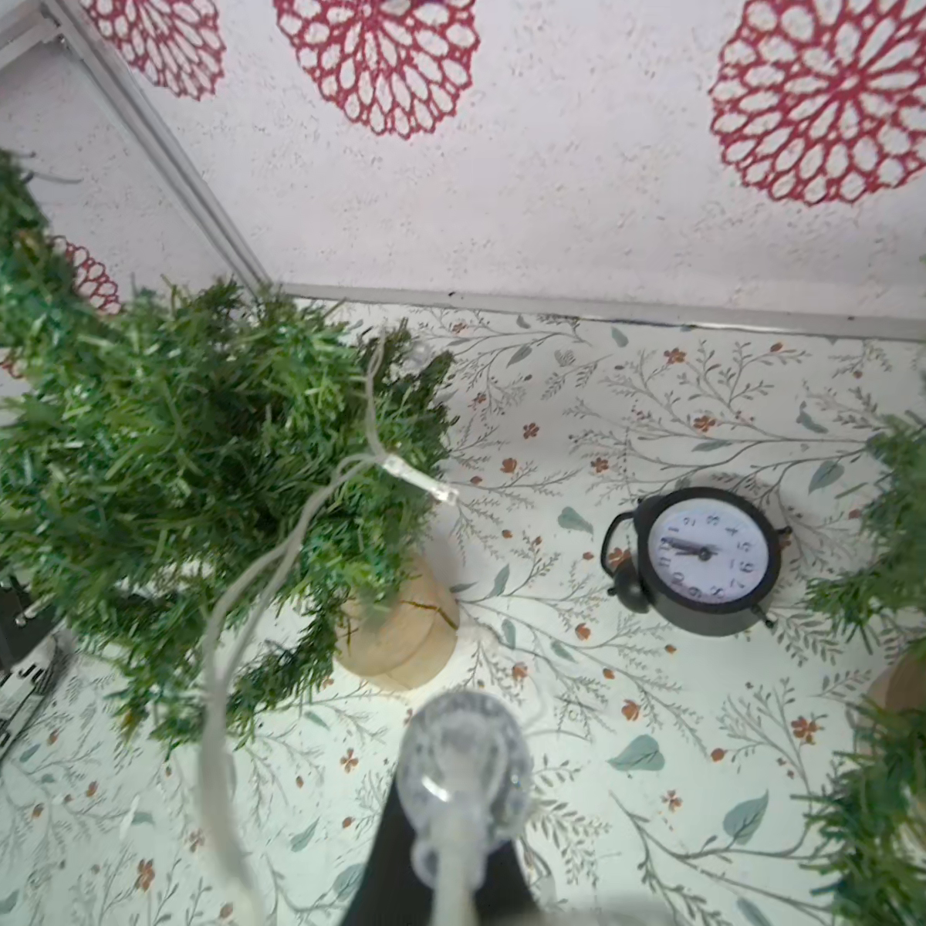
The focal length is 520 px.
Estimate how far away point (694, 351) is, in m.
0.48
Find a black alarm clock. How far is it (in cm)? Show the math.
Position in the image: (703, 567)
Edges: (672, 622), (711, 488)
Size in the image = sqrt((711 - 672)**2 + (622 - 488)**2) = 140 px
Actual size ~ 9.1 cm
Distance from the camera = focal length * actual size / size in the image = 520 * 9.1 / 140 = 33.8 cm
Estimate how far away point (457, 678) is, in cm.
39.5
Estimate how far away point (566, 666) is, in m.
0.37
